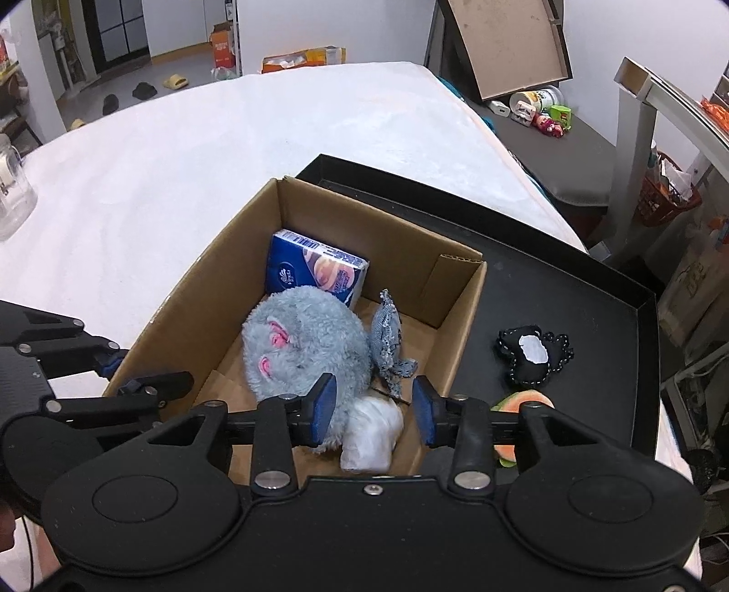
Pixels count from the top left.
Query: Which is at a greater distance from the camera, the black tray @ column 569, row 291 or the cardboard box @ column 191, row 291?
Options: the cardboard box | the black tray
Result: the black tray
